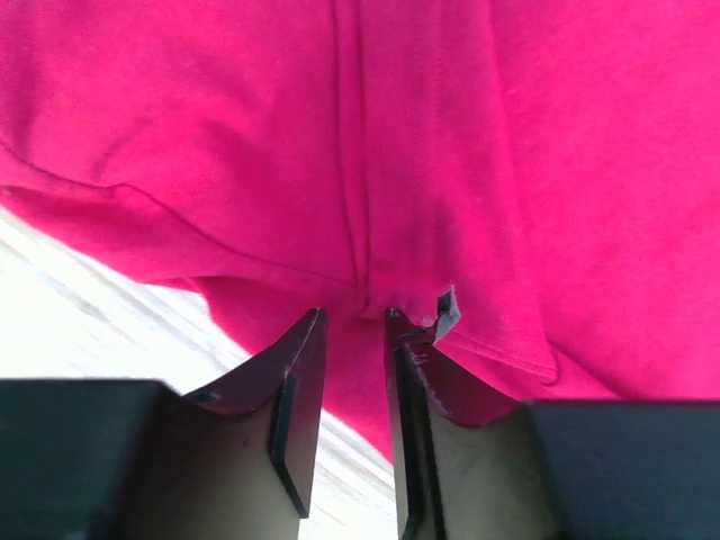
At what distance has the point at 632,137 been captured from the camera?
13.9cm

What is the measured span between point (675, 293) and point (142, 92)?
0.619 ft

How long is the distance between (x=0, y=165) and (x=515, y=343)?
16.9 centimetres

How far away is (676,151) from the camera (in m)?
0.141

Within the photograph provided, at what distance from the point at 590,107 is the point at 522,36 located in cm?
3.1

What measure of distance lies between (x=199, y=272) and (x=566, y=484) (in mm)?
128

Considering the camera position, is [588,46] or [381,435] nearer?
[588,46]

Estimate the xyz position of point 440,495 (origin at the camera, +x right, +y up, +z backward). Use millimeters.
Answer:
(11, -33, -63)

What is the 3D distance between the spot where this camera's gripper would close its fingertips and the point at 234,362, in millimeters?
50

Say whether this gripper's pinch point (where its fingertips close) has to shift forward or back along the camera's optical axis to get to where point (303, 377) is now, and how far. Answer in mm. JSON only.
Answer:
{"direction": "back", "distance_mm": 53}

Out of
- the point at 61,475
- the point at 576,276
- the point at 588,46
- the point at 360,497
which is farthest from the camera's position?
the point at 360,497

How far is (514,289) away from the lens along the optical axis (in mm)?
147

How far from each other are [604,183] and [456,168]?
0.051m

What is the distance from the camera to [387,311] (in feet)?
0.480

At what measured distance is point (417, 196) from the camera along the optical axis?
5.49 inches

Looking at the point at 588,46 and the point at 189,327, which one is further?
the point at 189,327

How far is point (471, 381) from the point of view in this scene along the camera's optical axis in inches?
3.47

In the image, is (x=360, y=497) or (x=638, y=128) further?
(x=360, y=497)

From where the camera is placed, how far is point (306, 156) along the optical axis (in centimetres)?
13.8

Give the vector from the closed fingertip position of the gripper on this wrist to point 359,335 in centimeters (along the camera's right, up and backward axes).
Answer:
(0.2, -0.5, -0.4)

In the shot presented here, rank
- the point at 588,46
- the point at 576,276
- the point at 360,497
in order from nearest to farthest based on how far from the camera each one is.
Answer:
the point at 588,46, the point at 576,276, the point at 360,497

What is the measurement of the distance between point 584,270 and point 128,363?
0.168 m

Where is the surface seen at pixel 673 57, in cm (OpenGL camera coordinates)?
(9.5, 6.4, -13.3)

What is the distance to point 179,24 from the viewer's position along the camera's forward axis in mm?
123

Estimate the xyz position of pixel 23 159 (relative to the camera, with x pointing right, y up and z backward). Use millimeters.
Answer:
(-101, 33, -130)

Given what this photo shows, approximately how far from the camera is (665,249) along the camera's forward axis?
0.495ft

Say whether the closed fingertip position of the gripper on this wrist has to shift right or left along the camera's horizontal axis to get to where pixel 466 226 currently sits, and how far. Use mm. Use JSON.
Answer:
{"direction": "right", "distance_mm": 37}
